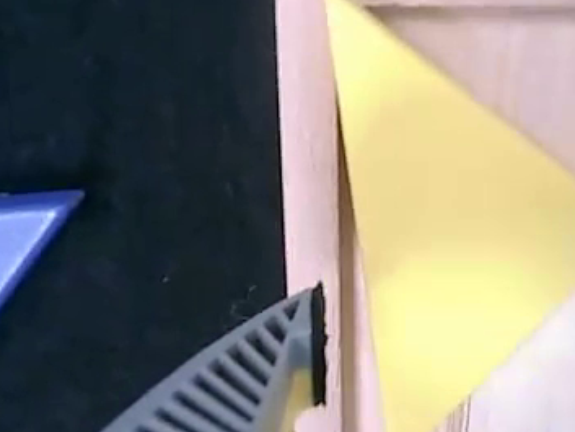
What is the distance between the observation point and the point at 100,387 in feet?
0.50

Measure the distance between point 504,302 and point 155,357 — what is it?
0.225 feet

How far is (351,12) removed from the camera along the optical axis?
10.9cm

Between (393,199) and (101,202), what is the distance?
53mm

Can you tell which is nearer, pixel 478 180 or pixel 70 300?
pixel 478 180

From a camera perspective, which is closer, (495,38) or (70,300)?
(495,38)

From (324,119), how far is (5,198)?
0.06 meters

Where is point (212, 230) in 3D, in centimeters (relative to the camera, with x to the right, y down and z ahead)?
(-1.4, 0.3, 13.7)

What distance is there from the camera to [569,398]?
14.4 centimetres

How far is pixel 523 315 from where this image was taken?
124 millimetres

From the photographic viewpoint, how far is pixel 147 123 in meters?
0.13

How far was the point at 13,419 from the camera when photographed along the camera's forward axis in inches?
6.20

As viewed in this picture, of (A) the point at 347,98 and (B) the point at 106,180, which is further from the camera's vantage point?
(B) the point at 106,180

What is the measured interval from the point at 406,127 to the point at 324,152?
0.02 metres

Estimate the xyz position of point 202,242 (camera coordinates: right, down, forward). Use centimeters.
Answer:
(-1.5, 0.5, 13.8)

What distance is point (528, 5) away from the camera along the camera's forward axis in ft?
0.38

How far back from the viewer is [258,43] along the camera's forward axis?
122mm

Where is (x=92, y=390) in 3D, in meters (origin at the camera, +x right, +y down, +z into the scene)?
(-0.038, 0.035, 0.153)

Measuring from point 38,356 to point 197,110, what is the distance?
6.0 centimetres

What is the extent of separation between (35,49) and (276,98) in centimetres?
4.0

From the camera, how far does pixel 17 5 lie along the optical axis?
0.406ft
